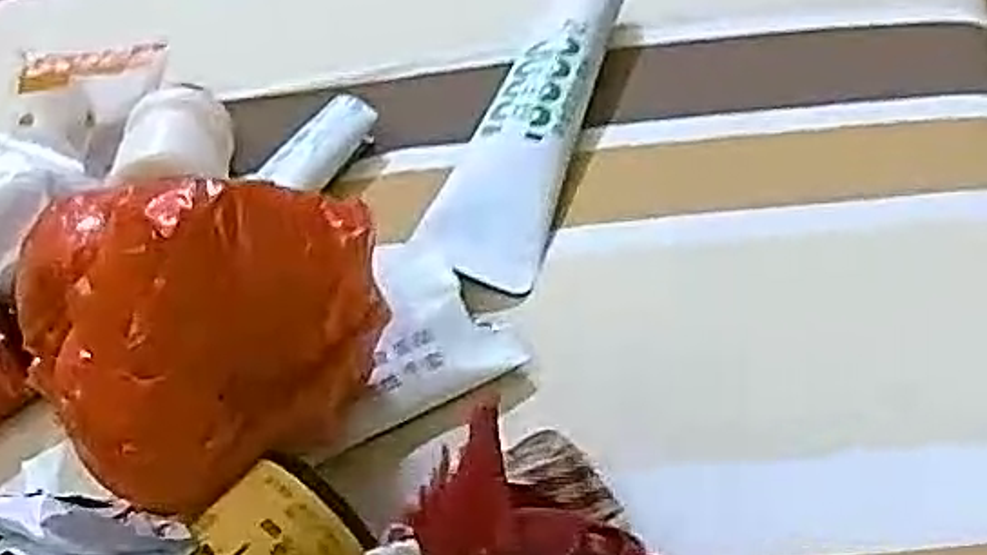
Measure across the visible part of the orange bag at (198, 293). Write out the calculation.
Actual span ≈ 4.3 cm
Endpoints: (182, 180), (226, 487)
Apparent span = √((226 − 182)² + (487 − 180)²) = 310 px
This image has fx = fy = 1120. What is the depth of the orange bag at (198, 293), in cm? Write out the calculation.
Depth = focal length × actual span / apparent span = 1120 × 4.3 / 310 = 15.5 cm
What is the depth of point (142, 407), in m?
0.148
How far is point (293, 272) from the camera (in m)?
0.151
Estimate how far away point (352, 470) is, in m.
0.180
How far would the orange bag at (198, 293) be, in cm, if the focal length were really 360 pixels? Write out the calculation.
Depth = focal length × actual span / apparent span = 360 × 4.3 / 310 = 5.0 cm
